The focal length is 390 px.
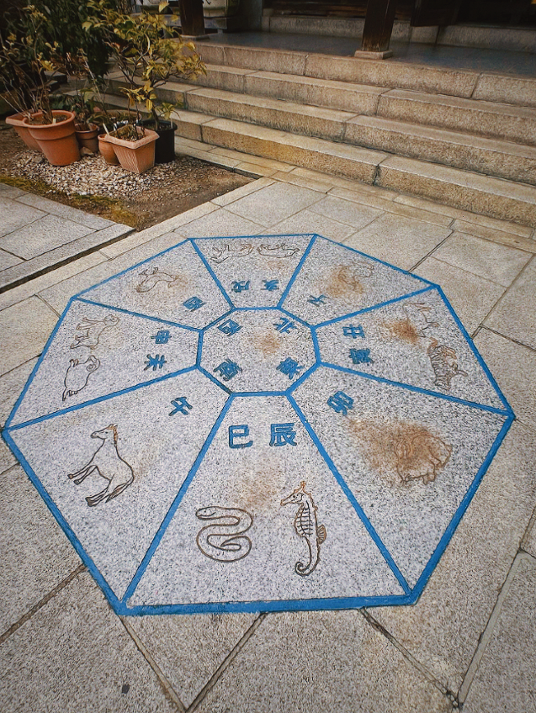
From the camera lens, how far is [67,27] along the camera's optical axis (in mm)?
5145

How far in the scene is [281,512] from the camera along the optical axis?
75.7 inches

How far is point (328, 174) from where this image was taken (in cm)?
507

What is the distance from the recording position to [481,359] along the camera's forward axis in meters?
2.70

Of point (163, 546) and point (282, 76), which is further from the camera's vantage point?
point (282, 76)

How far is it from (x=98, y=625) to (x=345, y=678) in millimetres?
1014

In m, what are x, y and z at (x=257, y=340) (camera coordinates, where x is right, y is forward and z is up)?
(-0.07, 2.81, 0.11)

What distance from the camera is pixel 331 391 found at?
247 centimetres

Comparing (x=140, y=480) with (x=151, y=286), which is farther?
(x=151, y=286)

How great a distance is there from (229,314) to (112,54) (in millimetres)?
5517

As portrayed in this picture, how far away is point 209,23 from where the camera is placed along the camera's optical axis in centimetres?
864

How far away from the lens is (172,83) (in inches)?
269

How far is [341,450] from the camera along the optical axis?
2169 mm

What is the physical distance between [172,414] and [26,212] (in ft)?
11.6

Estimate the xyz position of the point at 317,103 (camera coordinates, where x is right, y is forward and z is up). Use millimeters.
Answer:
(716, 5618, 3650)

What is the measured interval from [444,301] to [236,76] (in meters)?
5.34

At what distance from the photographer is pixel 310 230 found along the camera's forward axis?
4.03 meters

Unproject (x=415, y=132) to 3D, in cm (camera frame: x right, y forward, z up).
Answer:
(178, 471, 271)

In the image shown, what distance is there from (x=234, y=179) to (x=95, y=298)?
282 centimetres

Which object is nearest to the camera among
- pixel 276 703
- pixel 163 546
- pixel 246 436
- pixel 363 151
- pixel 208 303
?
pixel 276 703

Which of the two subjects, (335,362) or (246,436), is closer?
(246,436)

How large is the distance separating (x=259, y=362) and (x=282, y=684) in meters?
1.68

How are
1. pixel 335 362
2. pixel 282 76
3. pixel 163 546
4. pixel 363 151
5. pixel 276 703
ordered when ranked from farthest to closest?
1. pixel 282 76
2. pixel 363 151
3. pixel 335 362
4. pixel 163 546
5. pixel 276 703
